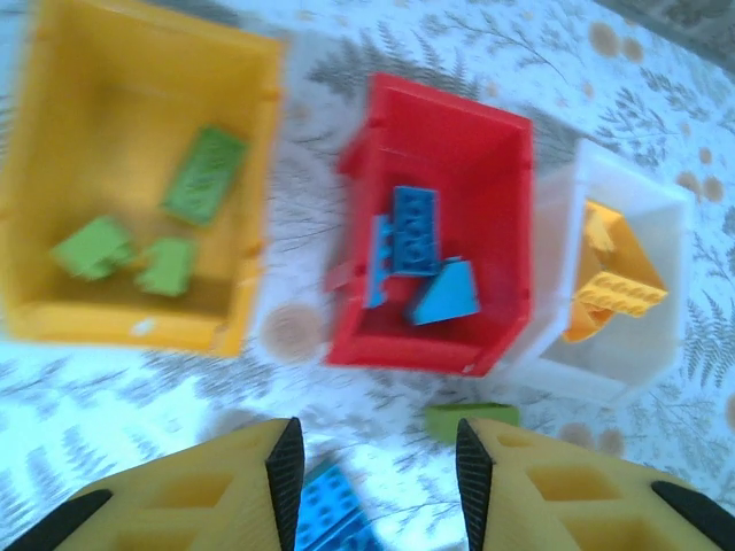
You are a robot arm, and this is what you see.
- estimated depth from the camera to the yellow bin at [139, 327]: 24.2 centimeters
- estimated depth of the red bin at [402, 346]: 29.3 centimeters
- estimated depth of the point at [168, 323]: 24.4 centimeters
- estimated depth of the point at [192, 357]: 28.5 centimeters
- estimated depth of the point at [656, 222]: 36.7 centimeters
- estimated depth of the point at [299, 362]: 30.8 centimeters
